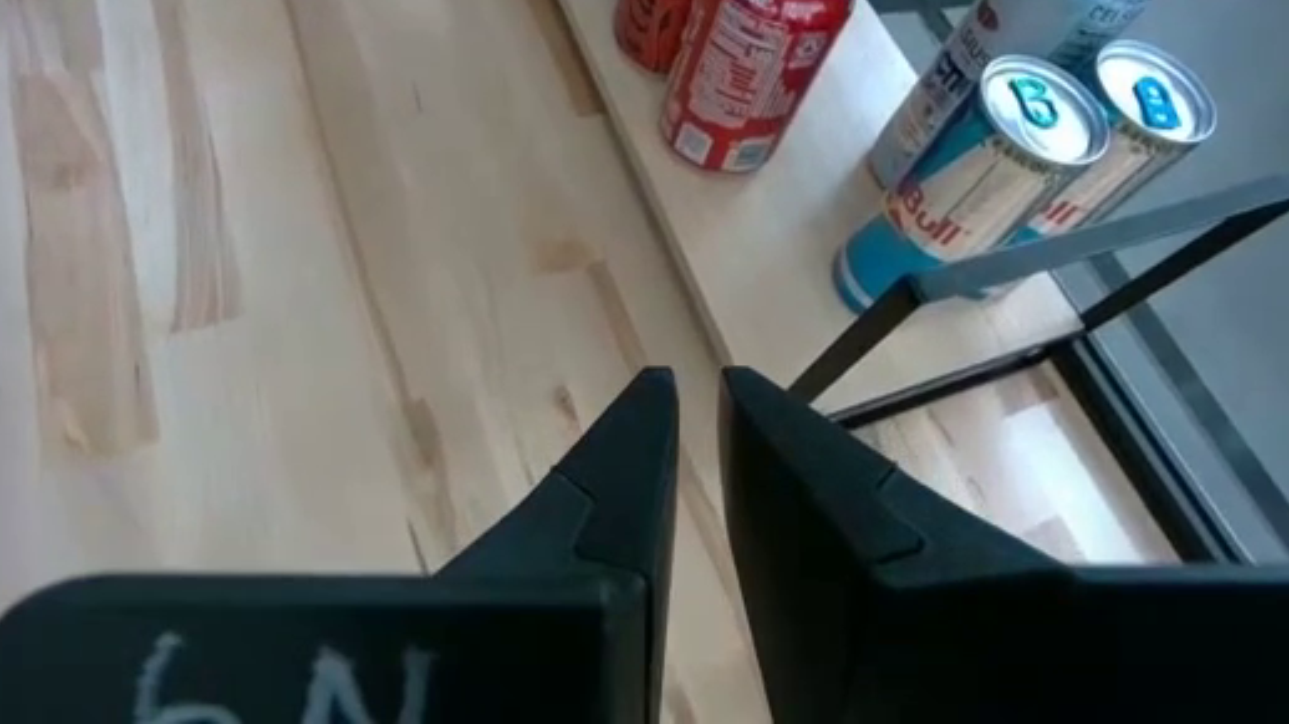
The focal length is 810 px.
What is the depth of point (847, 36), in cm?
50.2
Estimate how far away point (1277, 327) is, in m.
1.66
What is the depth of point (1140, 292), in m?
0.39
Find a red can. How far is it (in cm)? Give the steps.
Location: (775, 3)
Edges: (692, 6), (816, 69)
Apparent size = sqrt((816 - 692)^2 + (69 - 6)^2) = 139 px
Physical size ≈ 6.1 cm
Depth = focal length * physical size / apparent size = 810 * 6.1 / 139 = 35.5 cm
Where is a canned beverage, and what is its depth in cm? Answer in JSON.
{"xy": [1028, 135], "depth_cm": 29.1}
